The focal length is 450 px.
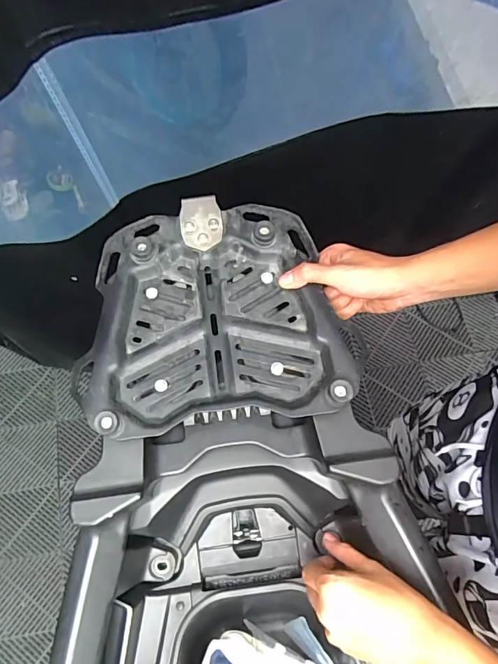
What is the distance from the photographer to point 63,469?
1.320m

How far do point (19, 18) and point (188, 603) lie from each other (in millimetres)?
732

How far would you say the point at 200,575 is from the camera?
1.510 feet

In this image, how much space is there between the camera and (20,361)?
4.840 ft

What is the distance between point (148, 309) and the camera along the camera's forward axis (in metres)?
0.487

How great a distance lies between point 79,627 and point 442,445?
0.475m

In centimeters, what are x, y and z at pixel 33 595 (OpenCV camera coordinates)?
(-62.1, 77.5, 117.4)

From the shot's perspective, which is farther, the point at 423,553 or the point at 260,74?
the point at 260,74

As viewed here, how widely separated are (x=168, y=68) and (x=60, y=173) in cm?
111.4

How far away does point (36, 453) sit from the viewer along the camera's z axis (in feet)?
4.416

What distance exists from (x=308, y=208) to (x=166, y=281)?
1.830 ft

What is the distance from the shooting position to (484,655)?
310mm

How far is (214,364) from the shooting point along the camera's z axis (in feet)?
1.514

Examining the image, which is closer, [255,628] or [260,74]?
[255,628]

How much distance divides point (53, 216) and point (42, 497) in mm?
985

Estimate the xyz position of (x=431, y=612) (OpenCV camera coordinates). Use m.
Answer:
(0.151, 0.237, 0.345)

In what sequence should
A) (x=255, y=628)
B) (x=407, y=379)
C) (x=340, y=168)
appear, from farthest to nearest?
(x=407, y=379)
(x=340, y=168)
(x=255, y=628)

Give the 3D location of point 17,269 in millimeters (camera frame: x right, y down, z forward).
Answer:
(-472, -110, 918)

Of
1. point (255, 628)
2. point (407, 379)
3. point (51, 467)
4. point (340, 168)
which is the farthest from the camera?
point (407, 379)

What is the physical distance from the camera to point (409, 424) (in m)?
0.739

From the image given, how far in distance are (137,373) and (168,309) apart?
79 millimetres

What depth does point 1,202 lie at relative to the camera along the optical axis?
1.542 meters
